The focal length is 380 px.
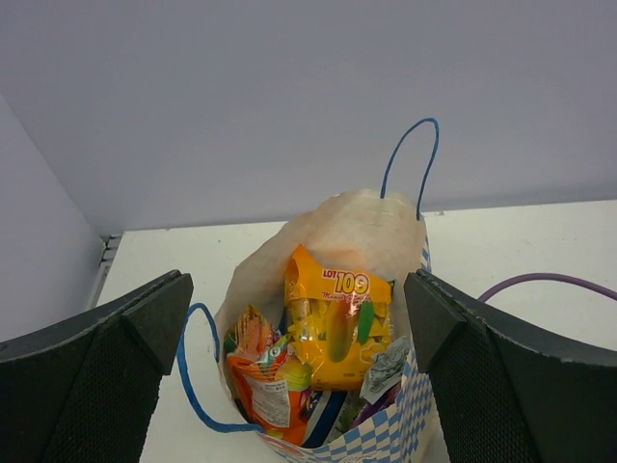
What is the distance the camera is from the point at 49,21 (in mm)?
473

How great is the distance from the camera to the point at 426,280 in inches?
4.93

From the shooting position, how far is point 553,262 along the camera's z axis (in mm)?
667

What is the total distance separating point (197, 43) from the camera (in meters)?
0.503

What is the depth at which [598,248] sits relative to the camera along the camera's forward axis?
68.4 centimetres

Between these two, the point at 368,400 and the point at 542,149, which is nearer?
the point at 368,400

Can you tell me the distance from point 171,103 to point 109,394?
1.794 feet

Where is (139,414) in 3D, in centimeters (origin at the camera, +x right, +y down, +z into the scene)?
(-5.4, 5.6, 11.5)

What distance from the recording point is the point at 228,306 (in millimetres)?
372

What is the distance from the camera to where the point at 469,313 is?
0.091 metres

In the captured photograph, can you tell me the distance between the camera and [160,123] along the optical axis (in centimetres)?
58.9

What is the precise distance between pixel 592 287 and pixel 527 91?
1.137ft

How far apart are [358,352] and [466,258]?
0.341m

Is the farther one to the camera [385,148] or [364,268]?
[385,148]

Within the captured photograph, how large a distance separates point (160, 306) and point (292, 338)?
32.5 centimetres

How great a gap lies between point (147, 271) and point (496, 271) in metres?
0.633

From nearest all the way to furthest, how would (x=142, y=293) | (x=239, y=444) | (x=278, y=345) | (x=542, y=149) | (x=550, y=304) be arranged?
(x=142, y=293)
(x=278, y=345)
(x=239, y=444)
(x=550, y=304)
(x=542, y=149)

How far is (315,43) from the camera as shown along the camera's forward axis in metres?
0.513

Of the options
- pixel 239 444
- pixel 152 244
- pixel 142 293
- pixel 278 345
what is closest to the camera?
pixel 142 293

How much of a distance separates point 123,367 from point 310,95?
0.526 m

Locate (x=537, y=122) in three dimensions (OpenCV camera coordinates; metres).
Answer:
(0.378, -0.191, 0.631)

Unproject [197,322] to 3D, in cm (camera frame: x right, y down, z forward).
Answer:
(-19.5, 14.6, 62.2)

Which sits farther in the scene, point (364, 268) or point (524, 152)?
point (524, 152)
